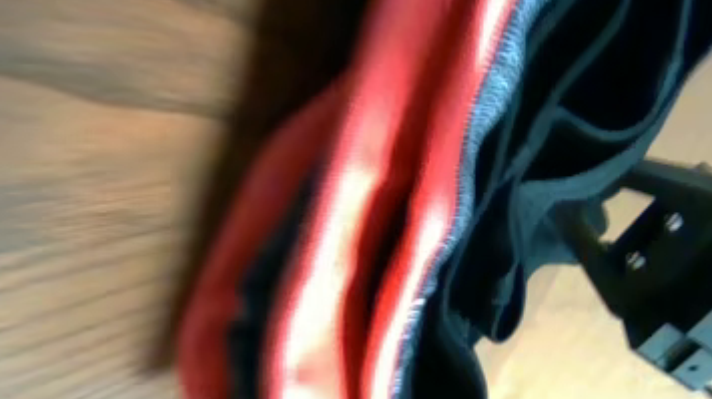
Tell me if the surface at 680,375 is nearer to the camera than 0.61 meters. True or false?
True
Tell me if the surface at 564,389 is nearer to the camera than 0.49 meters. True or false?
False
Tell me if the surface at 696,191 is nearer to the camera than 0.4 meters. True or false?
True
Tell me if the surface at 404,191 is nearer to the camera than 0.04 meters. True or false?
False
